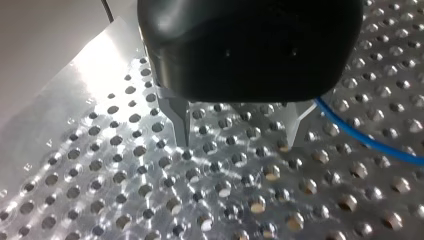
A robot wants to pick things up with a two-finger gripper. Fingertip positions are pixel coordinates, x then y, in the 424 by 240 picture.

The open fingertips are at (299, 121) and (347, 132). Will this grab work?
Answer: Yes

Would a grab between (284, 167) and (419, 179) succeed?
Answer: No

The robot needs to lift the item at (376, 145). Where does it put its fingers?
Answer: [[292, 127], [410, 146]]

